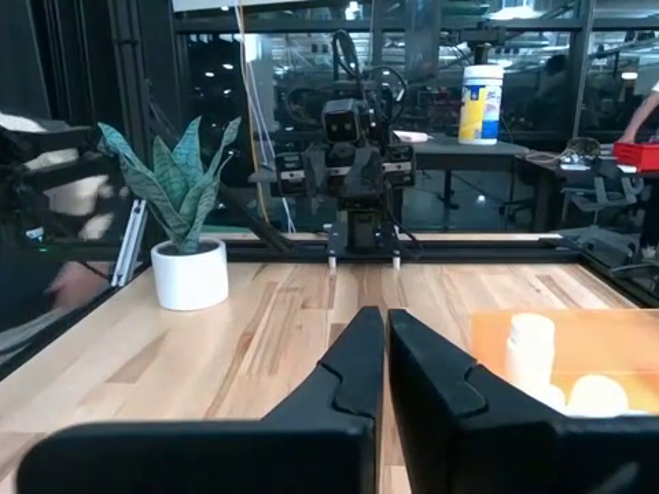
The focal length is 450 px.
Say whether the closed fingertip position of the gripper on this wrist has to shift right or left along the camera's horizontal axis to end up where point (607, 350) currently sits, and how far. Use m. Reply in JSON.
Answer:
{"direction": "right", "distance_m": 0.260}

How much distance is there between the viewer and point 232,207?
2.622ft

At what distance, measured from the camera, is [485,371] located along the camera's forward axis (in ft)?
0.233

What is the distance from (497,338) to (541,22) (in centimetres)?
352.2

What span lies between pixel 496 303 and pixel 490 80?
84.2 centimetres

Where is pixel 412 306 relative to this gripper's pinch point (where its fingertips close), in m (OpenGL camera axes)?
(0.097, -0.061, -0.484)

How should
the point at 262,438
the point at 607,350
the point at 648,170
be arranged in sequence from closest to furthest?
1. the point at 262,438
2. the point at 607,350
3. the point at 648,170

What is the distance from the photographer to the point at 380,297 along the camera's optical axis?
2.047 feet

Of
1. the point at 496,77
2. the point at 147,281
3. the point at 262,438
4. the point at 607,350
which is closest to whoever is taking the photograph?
the point at 262,438

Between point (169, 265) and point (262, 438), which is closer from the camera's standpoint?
point (262, 438)

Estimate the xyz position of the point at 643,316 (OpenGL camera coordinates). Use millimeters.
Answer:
(304, -67, -416)

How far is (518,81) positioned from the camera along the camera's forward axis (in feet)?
10.703

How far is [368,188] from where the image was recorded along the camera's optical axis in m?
0.573

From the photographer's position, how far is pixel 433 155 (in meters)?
1.232

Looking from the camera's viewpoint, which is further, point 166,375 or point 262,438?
point 166,375

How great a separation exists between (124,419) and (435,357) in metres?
0.391

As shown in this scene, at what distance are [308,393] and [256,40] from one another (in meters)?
3.704

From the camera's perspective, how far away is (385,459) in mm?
337

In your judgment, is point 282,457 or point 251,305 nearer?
point 282,457

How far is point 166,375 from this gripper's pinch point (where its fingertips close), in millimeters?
401

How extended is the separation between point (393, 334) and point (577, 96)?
148.72 inches

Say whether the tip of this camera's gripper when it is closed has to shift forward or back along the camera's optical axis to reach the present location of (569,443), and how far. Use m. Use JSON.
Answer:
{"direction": "back", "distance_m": 0.074}

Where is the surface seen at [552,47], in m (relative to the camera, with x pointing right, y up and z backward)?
(1.639, 1.466, -3.184)

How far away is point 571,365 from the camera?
431 millimetres

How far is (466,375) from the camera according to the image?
2.71 inches

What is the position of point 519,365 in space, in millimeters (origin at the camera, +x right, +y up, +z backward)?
(166, -104, -381)

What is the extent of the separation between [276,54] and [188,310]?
3165 mm
